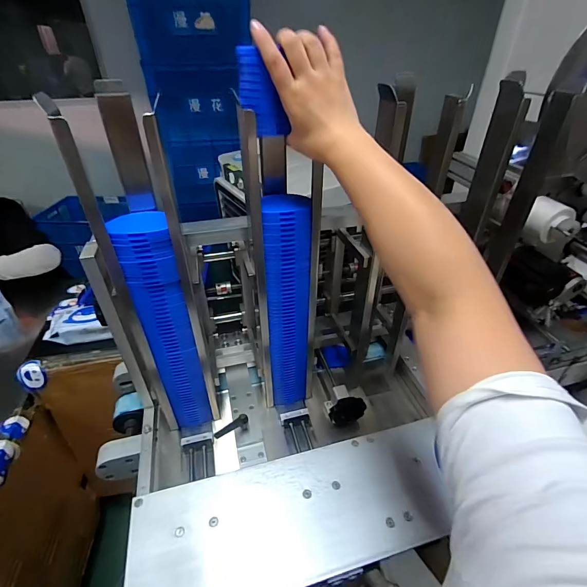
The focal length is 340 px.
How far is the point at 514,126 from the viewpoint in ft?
1.629

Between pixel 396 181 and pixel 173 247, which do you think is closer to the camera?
pixel 396 181

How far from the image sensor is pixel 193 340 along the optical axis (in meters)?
0.567

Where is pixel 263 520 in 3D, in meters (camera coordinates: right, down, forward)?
(-0.045, 0.349, 0.521)

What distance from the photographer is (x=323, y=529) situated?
20.39 inches

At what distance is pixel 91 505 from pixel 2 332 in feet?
2.339

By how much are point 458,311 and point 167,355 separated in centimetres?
46.2

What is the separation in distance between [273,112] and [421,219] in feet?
0.728

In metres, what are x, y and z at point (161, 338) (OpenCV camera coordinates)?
(-0.214, 0.073, 0.546)

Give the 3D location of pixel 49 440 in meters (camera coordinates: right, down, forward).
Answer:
(-0.730, 0.441, 1.013)

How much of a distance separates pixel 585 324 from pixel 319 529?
92.3 centimetres

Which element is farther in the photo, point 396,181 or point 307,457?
point 307,457

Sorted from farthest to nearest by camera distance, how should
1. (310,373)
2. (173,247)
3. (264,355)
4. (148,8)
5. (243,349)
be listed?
(148,8), (243,349), (310,373), (264,355), (173,247)

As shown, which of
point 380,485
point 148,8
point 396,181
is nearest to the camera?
point 396,181

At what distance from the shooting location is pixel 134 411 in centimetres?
73.7

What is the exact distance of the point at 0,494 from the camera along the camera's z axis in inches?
31.82

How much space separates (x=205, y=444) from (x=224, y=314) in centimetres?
26.5

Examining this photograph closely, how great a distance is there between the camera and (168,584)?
0.454 m

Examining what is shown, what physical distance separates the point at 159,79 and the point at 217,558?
2.615 meters

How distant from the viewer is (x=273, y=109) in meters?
0.398

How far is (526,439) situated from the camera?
20.1 cm

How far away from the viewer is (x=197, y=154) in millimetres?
2545

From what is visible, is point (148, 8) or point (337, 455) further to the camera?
point (148, 8)
